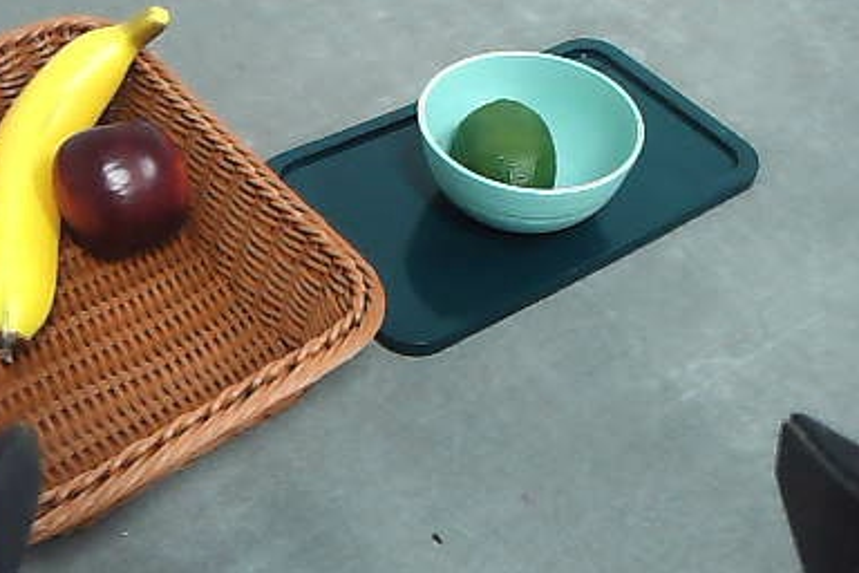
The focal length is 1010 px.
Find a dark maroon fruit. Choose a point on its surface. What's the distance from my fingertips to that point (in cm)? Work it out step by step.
Where the fingertips would meet: pixel (421, 448), depth ≈ 12.3 cm
Dark maroon fruit: pixel (121, 182), depth ≈ 48.1 cm
Ahead = object depth - fingertip depth = 48.1 - 12.3 = 35.8 cm
Right of the fingertips ≈ -13.9 cm
Down from the fingertips ≈ -4.0 cm
Total distance = √(ahead² + right² + down²) = √(35.8² + (-13.9)² + (-4.0)²) = 38.6 cm
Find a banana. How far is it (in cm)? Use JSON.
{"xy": [41, 182], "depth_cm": 49.8}
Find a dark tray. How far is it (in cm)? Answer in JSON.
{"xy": [665, 173], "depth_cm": 59.4}
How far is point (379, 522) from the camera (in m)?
0.43
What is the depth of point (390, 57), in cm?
67.1
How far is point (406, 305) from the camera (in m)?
0.51
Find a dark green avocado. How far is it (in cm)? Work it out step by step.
Pixel: (504, 142)
Edge pixels: (457, 129), (553, 153)
Size in the image = √((553 - 457)² + (153 - 129)²) = 99 px
Actual size ≈ 5.4 cm
Depth = focal length × actual size / size in the image = 1010 × 5.4 / 99 = 55.1 cm
